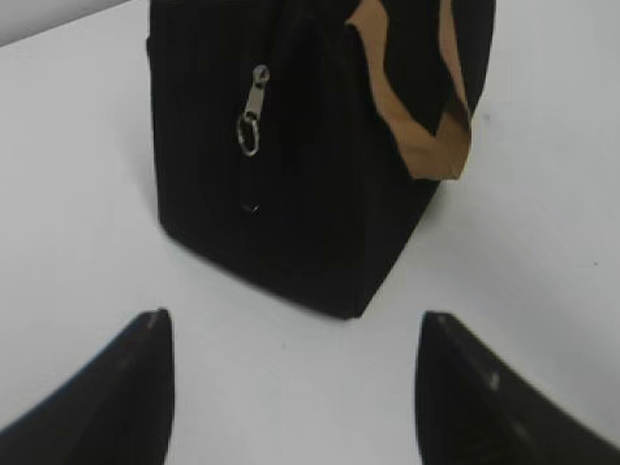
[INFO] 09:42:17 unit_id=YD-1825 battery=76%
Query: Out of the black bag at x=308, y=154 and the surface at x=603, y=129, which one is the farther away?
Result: the surface at x=603, y=129
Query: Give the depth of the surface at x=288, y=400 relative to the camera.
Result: 380 mm
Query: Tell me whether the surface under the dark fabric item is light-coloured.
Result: Yes, the surface under it is white or pale grey.
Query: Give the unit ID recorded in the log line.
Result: The unit ID is YD-1825.
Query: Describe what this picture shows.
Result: A black fabric item that looks like a bag, with a tan strap and a metal zipper pull, lies on a pale surface in front of two dark, blurry gripper fingers.
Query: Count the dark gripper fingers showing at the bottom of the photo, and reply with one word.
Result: Two
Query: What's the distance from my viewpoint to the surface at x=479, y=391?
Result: 91 mm
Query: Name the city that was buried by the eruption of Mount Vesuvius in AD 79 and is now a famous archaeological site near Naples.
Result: The city was Pompeii.
